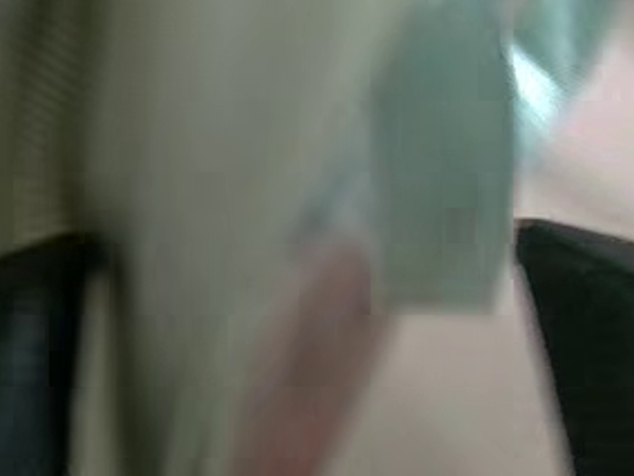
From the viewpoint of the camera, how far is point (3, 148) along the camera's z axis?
3.48 inches

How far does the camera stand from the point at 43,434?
0.239ft

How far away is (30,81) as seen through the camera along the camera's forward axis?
0.09 m

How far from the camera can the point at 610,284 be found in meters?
0.08

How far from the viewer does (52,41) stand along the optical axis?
8.3 centimetres

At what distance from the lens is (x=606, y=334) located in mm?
82

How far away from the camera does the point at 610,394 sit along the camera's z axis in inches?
3.21

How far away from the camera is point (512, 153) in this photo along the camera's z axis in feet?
0.37

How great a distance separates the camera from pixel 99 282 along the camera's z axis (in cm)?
9.0
